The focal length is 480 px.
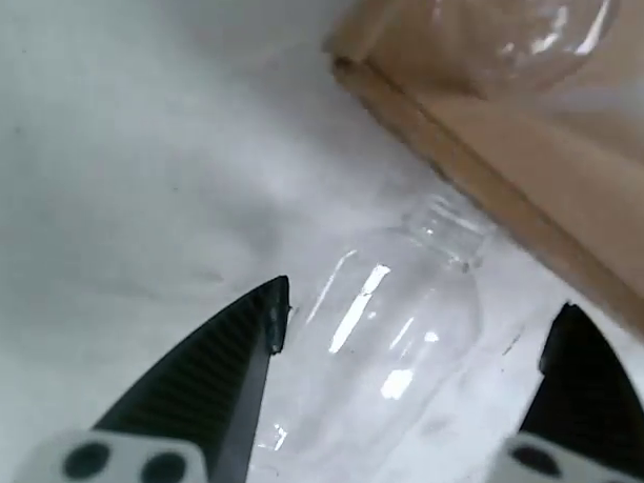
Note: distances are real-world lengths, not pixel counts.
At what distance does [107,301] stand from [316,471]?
0.323 ft

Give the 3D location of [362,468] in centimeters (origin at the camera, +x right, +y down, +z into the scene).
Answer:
(1.5, 8.5, 18.0)

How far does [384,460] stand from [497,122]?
0.410ft

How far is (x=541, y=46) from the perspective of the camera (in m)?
0.119

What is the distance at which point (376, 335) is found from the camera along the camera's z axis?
0.517 feet

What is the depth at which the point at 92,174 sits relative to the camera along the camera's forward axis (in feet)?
0.468

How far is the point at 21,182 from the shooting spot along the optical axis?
0.468 ft

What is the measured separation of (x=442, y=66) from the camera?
0.122 meters

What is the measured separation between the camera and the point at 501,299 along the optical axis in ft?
0.500

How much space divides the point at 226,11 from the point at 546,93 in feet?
0.280

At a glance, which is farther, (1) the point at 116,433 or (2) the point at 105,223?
(2) the point at 105,223

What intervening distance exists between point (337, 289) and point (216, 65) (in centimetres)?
7.5

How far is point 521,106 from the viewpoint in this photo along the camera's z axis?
12.5cm

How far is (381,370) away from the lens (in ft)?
0.535

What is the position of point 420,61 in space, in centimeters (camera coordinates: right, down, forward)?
(2.5, -4.6, 12.1)

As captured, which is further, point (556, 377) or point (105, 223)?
point (105, 223)

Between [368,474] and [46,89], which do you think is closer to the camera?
[46,89]
